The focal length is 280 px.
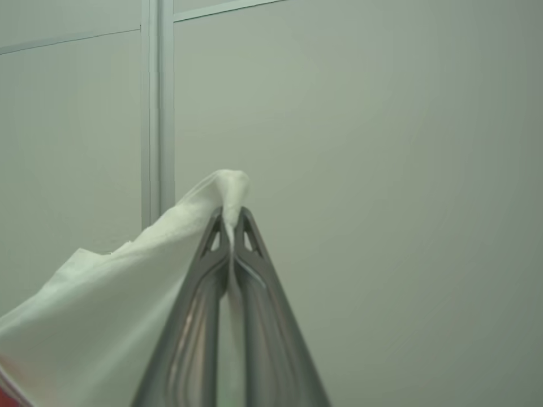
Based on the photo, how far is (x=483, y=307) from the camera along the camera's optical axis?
49.8 centimetres

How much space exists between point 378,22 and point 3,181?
85.2 cm

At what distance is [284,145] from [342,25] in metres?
0.262

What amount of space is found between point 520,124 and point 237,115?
506 millimetres

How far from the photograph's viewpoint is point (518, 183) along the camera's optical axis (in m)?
0.513

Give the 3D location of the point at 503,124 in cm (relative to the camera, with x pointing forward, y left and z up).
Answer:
(52.1, -40.6, 13.9)

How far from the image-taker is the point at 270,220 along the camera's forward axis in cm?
53.7

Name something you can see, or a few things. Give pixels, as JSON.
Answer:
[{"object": "garment", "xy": [102, 306]}]

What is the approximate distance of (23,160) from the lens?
534 millimetres

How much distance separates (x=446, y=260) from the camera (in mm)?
511

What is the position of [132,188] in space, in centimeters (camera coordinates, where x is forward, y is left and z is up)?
(53.5, 28.4, 3.1)

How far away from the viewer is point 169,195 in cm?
54.6

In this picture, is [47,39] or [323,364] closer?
[323,364]

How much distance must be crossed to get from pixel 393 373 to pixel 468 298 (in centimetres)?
17.9

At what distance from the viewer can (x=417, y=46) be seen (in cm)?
54.1

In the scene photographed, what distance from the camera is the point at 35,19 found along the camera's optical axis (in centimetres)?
55.5
